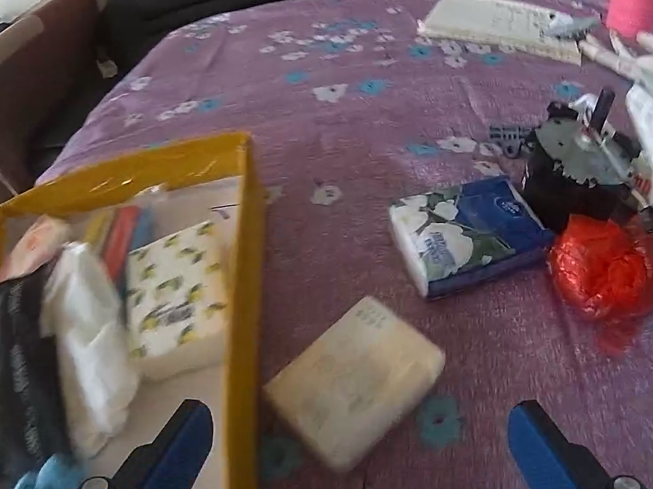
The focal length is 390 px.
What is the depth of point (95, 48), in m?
1.083
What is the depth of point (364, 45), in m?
0.364
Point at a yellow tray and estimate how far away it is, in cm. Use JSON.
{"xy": [250, 273], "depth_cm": 17.8}
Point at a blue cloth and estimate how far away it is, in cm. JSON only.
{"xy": [50, 478], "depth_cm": 11.2}
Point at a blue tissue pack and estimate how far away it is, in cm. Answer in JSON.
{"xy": [466, 235], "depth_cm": 17.9}
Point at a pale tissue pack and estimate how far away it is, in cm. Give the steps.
Pixel: (354, 392)
Endpoints: (298, 436), (414, 327)
Size in the image = √((414 − 298)² + (436 − 327)²) = 159 px
True size ≈ 6.4 cm
Depth = focal length × true size / size in the image = 390 × 6.4 / 159 = 15.7 cm
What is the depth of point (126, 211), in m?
0.218
